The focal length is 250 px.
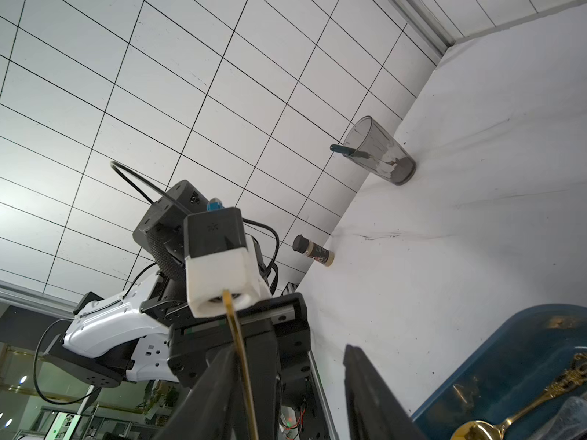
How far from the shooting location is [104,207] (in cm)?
58.9

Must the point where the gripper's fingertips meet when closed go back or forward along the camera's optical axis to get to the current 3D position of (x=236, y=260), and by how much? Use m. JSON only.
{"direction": "forward", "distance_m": 0.026}

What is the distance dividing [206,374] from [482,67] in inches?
24.94

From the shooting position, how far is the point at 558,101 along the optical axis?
0.33 m

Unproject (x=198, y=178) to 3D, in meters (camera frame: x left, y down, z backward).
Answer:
(0.239, -0.097, -0.612)

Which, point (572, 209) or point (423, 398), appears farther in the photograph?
point (423, 398)

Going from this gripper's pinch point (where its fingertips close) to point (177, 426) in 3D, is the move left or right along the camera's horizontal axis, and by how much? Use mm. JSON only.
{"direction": "left", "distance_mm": 27}

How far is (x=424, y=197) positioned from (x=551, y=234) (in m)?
0.19

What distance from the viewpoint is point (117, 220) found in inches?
23.84

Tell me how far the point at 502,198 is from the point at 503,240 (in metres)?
0.06

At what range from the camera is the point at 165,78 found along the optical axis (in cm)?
52.9

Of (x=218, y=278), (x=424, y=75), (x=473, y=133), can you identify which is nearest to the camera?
(x=218, y=278)

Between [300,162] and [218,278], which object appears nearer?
[218,278]

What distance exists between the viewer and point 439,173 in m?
0.45

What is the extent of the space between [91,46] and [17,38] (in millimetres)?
124

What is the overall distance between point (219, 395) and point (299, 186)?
0.62 metres

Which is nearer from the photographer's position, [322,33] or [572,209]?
[572,209]

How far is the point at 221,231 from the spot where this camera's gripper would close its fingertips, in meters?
0.07

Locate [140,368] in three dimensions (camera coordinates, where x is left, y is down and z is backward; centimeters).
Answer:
(24.9, 22.5, -39.5)

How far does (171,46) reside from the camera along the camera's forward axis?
20.16 inches

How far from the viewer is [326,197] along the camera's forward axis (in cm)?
70.6

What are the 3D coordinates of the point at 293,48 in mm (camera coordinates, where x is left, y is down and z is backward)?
(1, -365, -563)

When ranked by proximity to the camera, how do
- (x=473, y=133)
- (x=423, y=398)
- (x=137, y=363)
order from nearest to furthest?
(x=423, y=398), (x=137, y=363), (x=473, y=133)

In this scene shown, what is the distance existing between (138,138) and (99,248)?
28.7 cm

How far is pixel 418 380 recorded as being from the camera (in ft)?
1.11

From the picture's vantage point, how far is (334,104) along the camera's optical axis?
62.3 cm

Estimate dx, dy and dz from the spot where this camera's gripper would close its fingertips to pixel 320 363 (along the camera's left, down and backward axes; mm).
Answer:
(-56, 228, -419)
